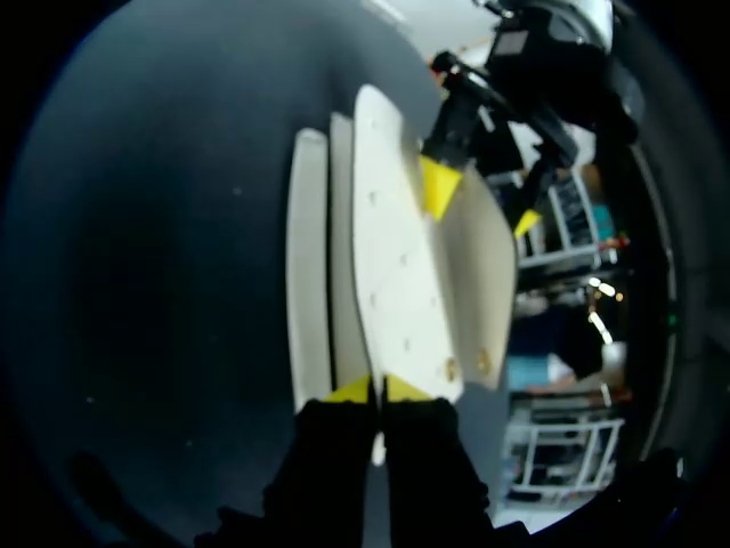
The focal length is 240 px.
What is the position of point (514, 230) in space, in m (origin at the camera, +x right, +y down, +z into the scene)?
(0.122, -0.047, 0.185)

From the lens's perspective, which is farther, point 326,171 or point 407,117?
point 407,117

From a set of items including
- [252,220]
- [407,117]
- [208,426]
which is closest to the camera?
[208,426]

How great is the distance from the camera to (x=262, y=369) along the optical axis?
0.11m

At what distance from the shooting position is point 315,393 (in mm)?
126

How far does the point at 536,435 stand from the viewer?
92.06 inches

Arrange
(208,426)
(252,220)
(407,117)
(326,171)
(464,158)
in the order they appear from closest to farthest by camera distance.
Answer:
(208,426) < (252,220) < (464,158) < (326,171) < (407,117)

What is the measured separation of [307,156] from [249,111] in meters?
0.06

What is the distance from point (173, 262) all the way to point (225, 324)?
3.9 centimetres

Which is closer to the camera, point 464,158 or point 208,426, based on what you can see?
point 208,426

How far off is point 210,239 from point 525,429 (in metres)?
3.89

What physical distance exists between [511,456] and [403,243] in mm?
4384

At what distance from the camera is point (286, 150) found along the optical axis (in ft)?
0.44

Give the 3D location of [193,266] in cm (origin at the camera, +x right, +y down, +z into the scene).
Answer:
(-8.4, -0.8, 8.9)

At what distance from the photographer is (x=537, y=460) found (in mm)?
2387

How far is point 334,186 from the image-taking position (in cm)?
15.8

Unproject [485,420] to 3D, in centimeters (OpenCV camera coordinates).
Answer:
(17.5, 21.9, 31.5)

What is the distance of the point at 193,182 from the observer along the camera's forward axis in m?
0.09

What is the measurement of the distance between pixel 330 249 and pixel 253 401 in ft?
0.33

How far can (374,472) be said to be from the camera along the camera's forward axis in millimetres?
143

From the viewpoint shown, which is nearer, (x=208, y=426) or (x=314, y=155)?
(x=208, y=426)

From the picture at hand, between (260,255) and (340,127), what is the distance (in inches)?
4.99

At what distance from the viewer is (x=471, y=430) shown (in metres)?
0.27
